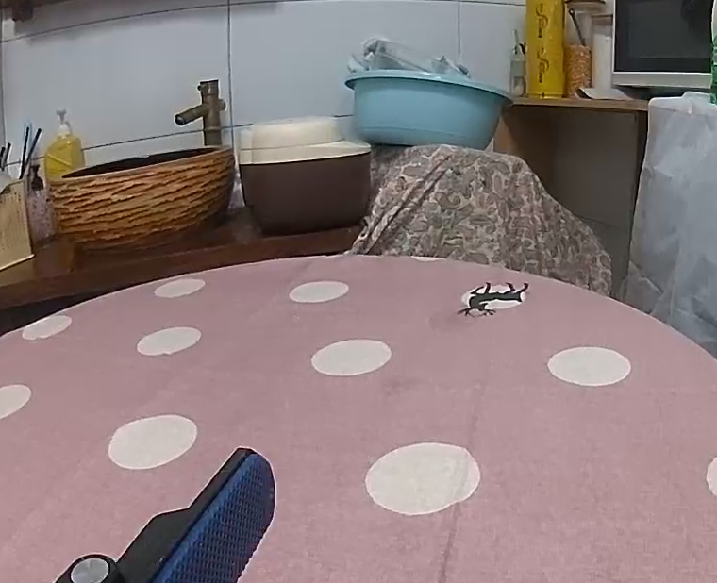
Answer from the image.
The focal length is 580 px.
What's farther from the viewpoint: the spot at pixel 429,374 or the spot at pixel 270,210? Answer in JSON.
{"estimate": "spot at pixel 270,210"}
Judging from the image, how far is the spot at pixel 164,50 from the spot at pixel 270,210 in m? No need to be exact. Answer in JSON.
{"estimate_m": 0.60}
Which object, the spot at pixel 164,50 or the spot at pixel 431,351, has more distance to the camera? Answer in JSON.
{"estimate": "spot at pixel 164,50"}
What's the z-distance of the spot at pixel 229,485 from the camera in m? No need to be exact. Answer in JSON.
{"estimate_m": 0.10}
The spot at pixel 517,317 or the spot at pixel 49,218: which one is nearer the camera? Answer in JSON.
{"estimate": "spot at pixel 517,317"}
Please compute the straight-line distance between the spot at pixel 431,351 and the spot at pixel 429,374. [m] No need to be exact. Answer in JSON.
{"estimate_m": 0.04}
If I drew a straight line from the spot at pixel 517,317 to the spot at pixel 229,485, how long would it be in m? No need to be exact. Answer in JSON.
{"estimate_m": 0.49}
